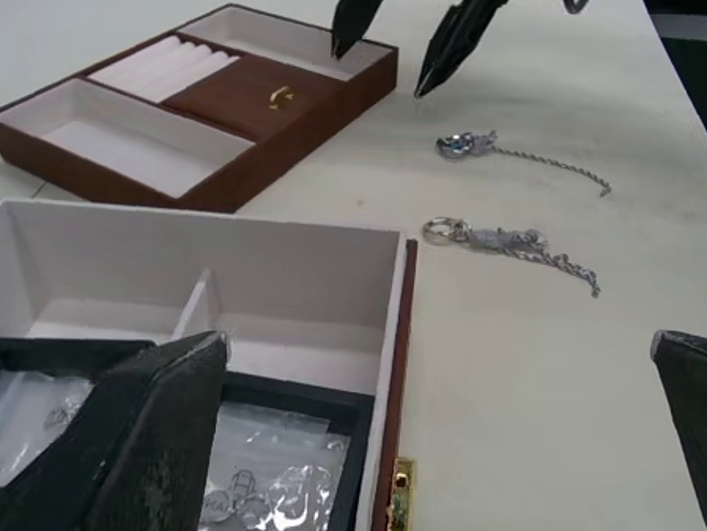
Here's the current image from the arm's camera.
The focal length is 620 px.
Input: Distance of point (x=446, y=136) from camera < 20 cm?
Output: no
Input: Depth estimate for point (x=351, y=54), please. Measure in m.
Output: 0.448
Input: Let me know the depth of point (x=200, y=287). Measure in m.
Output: 0.256
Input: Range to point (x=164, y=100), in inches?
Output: 15.1
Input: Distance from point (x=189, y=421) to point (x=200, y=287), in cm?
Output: 17.8
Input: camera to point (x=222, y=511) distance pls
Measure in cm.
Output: 20.4
